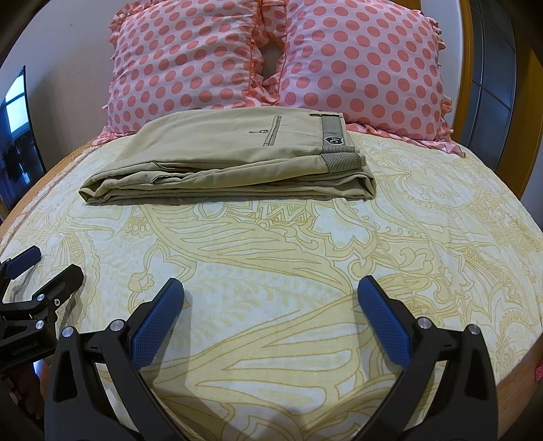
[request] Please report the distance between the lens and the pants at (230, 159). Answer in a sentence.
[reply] It's 17.5 centimeters away.
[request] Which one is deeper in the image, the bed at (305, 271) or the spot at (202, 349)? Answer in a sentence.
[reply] I think the bed at (305, 271).
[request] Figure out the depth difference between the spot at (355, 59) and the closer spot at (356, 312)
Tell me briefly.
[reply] About 17.9 centimeters further away.
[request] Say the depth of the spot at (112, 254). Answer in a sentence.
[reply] It's about 13.2 centimeters away.
